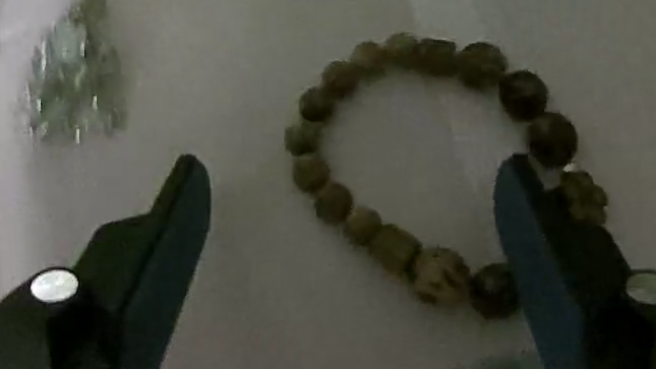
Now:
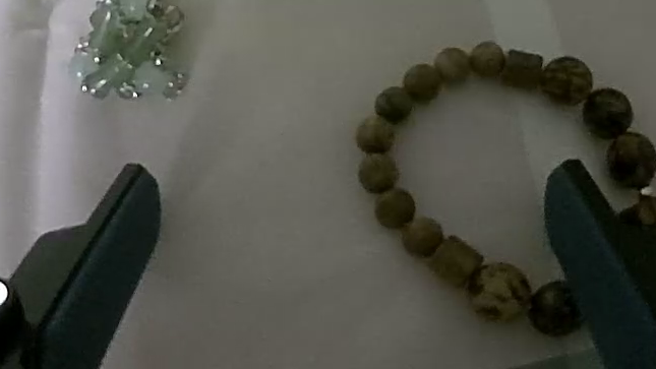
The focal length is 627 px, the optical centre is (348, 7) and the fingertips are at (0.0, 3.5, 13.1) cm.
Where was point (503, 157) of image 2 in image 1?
[431, 142]
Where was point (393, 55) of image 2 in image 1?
[316, 60]
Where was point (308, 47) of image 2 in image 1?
[236, 65]
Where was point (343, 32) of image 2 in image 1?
[268, 46]
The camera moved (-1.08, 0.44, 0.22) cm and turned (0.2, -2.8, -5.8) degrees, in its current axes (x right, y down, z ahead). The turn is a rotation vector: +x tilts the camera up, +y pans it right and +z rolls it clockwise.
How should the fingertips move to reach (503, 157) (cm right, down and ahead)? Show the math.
Same point in image 1: (431, 142)
Lens distortion: too large to triangulate
Depth by eye ≈ 12.8 cm
Right of the camera ≈ 3.3 cm
Down from the camera ≈ 3.2 cm
Offset = (right, down, depth) − fingertips = (3.3, 3.2, 12.8) − (0.0, 3.5, 13.1) = (3.3, -0.3, -0.3) cm
Between the fingers? maybe
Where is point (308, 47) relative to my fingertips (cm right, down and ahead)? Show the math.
Same point in image 1: (236, 65)
Lens distortion: small
Without the rotation = (236, 65) rotated by (-0.2, 2.8, 5.8) degrees = (262, 57)
Shift in x = 262 − 308 = -46 px
Pixels from centre = 262 − 348 = -86 px
Depth = (focal length × move right − pixels from centre × move ahead) ÷ shift = (627 × (-1.08) − (-86) × 0.22) ÷ (-46) = (-677.16 − (-18.92)) ÷ (-46) = -658.24 ÷ (-46) = 14.3 cm
Right of the camera = (x − centre x) × depth ÷ focal length = (308 − 348) × 14.3 ÷ 627 = -0.9 cm
Down from the camera = (y − centre y) × depth ÷ focal length = (47 − 7) × 14.3 ÷ 627 = 0.9 cm
Offset = (right, down, depth) − fingertips = (-0.9, 0.9, 14.3) − (0.0, 3.5, 13.1) = (-0.9, -2.6, 1.2) cm
Between the fingers? no
